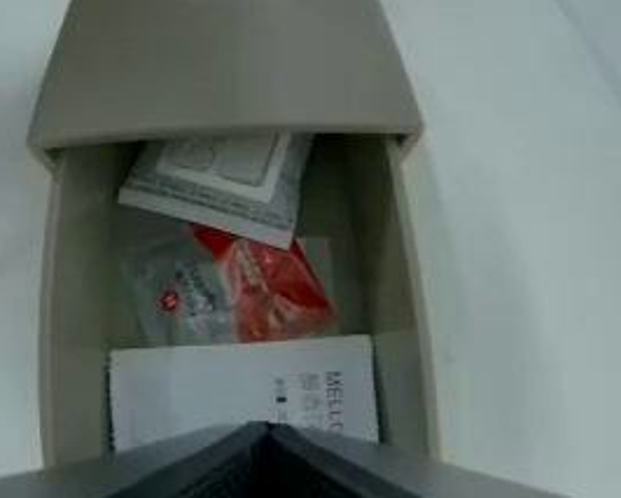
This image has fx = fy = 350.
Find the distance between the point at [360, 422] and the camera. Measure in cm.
about 12 cm
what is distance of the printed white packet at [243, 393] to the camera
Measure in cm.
about 12 cm
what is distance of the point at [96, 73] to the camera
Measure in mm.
about 91 mm
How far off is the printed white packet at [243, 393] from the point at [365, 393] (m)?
about 0.05 m
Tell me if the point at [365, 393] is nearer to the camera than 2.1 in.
no
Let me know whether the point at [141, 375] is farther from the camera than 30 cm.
no
